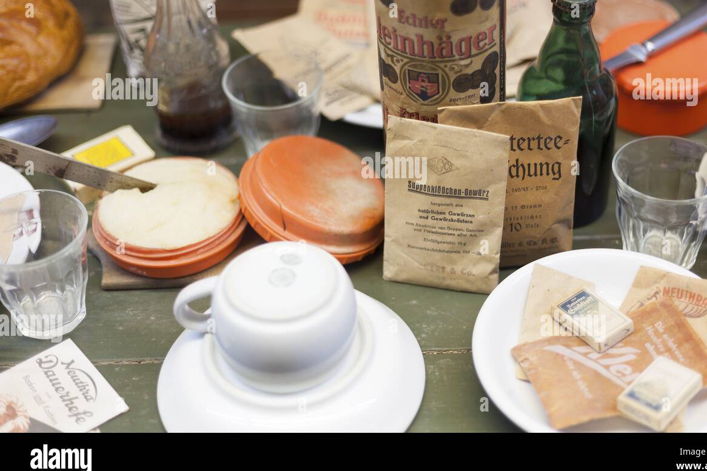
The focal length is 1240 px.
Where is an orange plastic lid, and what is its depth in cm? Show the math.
Position in the image: (313, 197)
Endpoints: (244, 165), (382, 228)
Size in the image = √((382 − 244)² + (228 − 165)²) = 152 px
Real size ≈ 10.9 cm
Depth = focal length × real size / size in the image = 1240 × 10.9 / 152 = 88.9 cm
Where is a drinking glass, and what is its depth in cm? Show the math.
Position in the image: (666, 195)
Endpoints: (664, 258), (669, 137)
Size in the image = √((669 − 664)² + (258 − 137)²) = 121 px
Real size ≈ 8.6 cm
Depth = focal length × real size / size in the image = 1240 × 8.6 / 121 = 88.1 cm
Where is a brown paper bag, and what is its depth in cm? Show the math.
Position in the image: (612, 368)
Endpoints: (533, 386), (699, 339)
Size in the image = √((699 − 533)² + (386 − 339)²) = 173 px
Real size ≈ 10.8 cm
Depth = focal length × real size / size in the image = 1240 × 10.8 / 173 = 77.4 cm
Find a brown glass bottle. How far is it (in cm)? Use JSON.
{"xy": [184, 52], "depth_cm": 98.1}
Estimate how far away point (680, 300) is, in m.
0.810
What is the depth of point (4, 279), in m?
0.820
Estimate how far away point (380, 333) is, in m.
0.811
